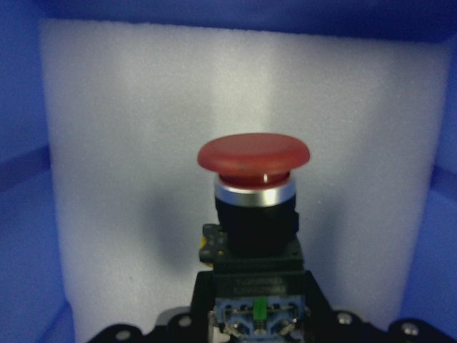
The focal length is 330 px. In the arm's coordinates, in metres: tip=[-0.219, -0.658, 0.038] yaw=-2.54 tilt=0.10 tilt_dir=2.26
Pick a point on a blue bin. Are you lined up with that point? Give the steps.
Blue bin: at (36, 314)
Going straight down, the gripper lands at: (254, 291)
Error right in the image ≈ -0.097 m
Error up in the image ≈ 0.000 m
Image right, in the arm's axes = (cos(yaw), sin(yaw)) = (cos(-2.54), sin(-2.54)) = (-0.824, -0.566)
Image up, in the arm's axes = (-sin(yaw), cos(yaw)) = (0.566, -0.824)
Move = error right × image right + error up × image up = -0.097 × (-0.824, -0.566) + 0.000 × (0.566, -0.824) = (0.080, 0.055) m
New position = tip + move = (-0.219, -0.658) + (0.080, 0.055) = (-0.139, -0.603) m
Distance to move = √(0.080² + 0.055²) = 0.097 m
Lined up (within 0.02 m)? 0.097 ≥ 0.02, so no
